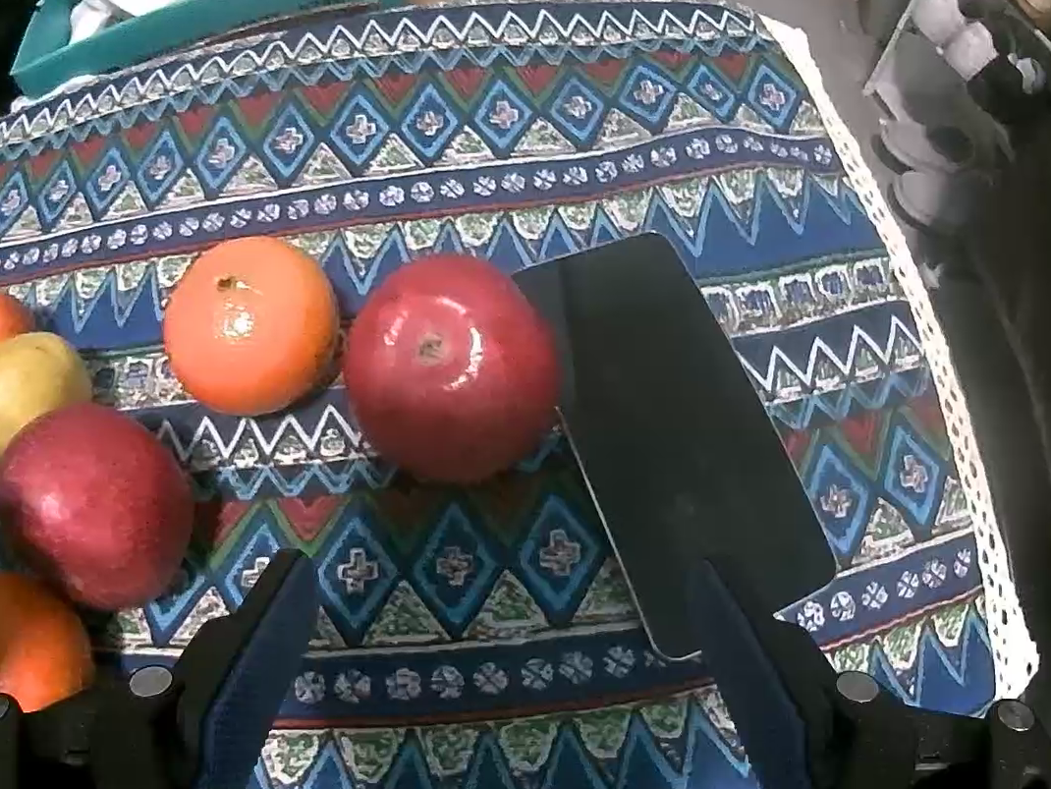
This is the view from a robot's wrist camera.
Planning a pinch grasp on the dark red apple near <449, 360>: how wide is it? (Unit: centimeters) A rough figure will do. -> Around 6 centimeters across.
Distance of the black phone near <684, 461> relative to the dark red apple near <449, 360>? (Unit: centimeters) A rough figure will do. -> Close to 9 centimeters.
depth of the small orange near <252, 314>
(Unit: centimeters) A rough figure will do. -> Maybe 18 centimeters.
Tell me the distance between the camera and the black phone near <684, 461>. (Unit: centimeters) A rough figure will do. -> It's 21 centimeters away.
